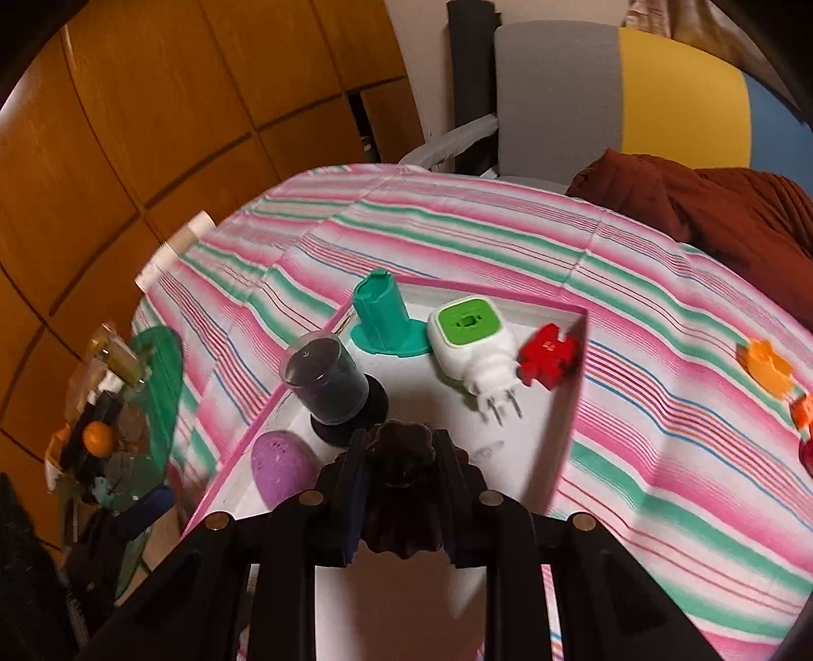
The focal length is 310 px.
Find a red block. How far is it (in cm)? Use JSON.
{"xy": [549, 356], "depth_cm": 18.6}
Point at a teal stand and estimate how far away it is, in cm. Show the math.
Position in the image: (381, 318)
Edge pixels: (356, 285), (407, 357)
Size in the image = √((407 - 356)² + (357 - 285)²) = 88 px
Real size ≈ 6.5 cm
Depth = focal length × real size / size in the image = 310 × 6.5 / 88 = 22.9 cm
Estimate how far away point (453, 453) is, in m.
0.098
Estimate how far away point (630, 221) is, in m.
0.272
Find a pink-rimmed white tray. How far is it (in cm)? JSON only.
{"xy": [569, 407], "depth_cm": 15.9}
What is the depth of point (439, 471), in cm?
9.6
